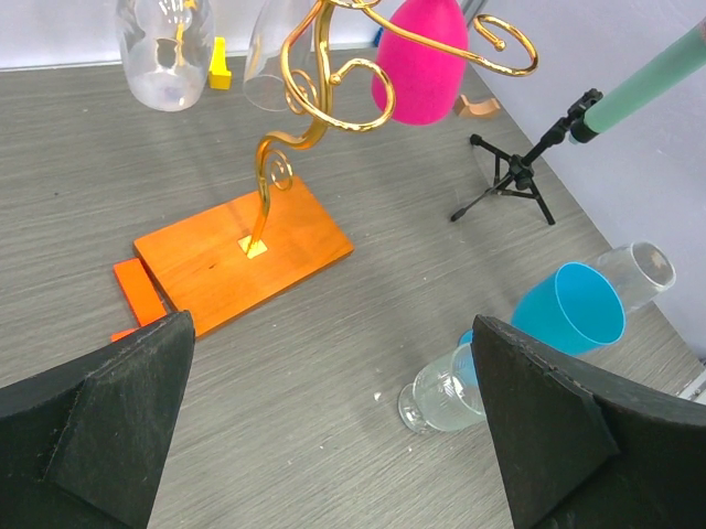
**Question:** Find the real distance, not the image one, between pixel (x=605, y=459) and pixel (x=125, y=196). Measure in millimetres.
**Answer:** 531 millimetres.

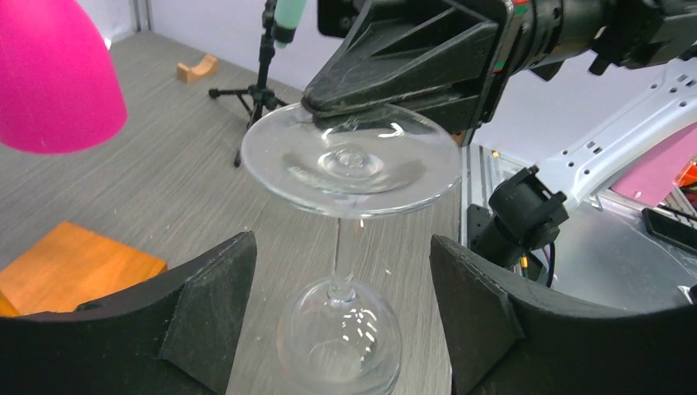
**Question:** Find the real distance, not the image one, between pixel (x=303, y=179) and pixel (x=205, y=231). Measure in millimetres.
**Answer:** 377 millimetres.

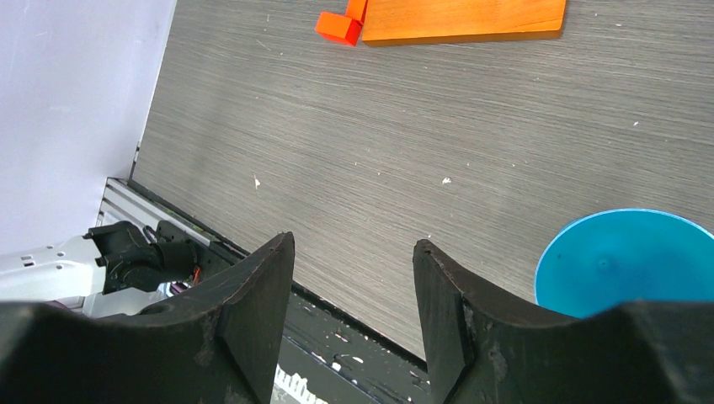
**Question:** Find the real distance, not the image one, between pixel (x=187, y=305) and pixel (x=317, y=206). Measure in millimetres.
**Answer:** 401 millimetres.

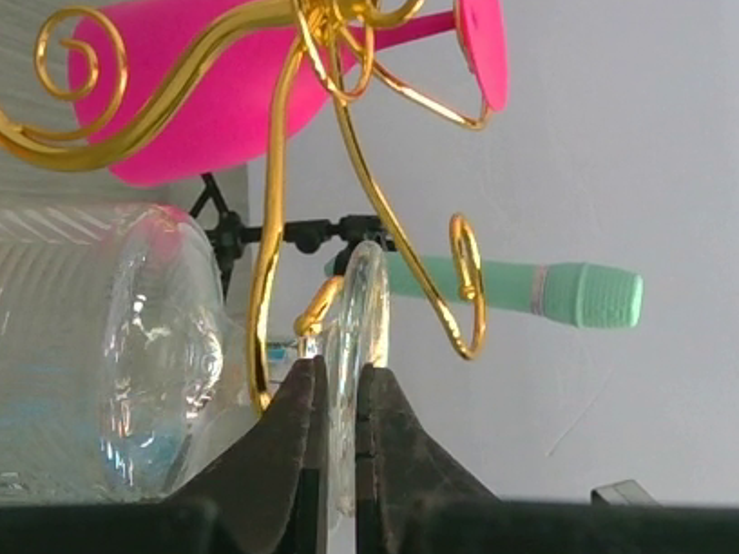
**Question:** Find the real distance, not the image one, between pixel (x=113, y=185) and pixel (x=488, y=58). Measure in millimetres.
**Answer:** 417 millimetres.

